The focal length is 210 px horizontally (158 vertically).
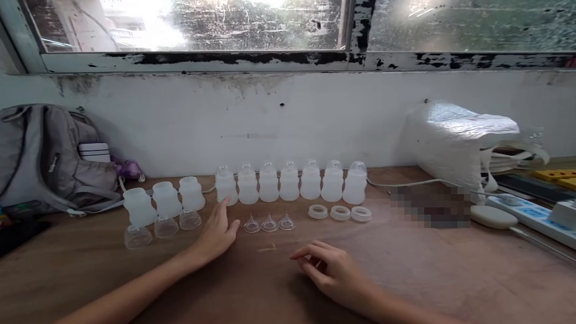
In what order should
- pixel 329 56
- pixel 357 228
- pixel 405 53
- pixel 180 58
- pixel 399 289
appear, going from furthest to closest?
1. pixel 405 53
2. pixel 329 56
3. pixel 180 58
4. pixel 357 228
5. pixel 399 289

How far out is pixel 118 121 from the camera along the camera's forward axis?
57.2 cm

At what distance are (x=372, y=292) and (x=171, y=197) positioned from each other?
0.417m

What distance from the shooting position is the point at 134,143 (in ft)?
2.027

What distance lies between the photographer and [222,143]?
2.173ft

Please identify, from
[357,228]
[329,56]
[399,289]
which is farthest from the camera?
[329,56]

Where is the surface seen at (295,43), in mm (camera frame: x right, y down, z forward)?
(20, -456, 569)

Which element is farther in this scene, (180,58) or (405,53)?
(405,53)

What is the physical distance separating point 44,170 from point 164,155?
0.277m

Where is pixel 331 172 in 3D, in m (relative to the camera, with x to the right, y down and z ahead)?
(0.104, 0.030, 0.525)

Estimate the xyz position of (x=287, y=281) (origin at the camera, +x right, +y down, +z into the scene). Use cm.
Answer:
(-0.4, 23.8, 34.6)

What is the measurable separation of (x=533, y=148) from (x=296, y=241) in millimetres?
930

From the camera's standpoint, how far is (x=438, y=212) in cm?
53.1

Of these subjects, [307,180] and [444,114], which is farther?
[444,114]

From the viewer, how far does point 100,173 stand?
20.77 inches

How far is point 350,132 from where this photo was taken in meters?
0.703

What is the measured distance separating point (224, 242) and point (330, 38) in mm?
719

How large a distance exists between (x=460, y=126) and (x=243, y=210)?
0.577 metres

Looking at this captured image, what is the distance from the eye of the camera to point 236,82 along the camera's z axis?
55.7 cm

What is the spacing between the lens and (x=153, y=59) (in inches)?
20.81

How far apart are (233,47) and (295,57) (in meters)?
0.186

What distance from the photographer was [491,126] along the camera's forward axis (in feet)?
1.566
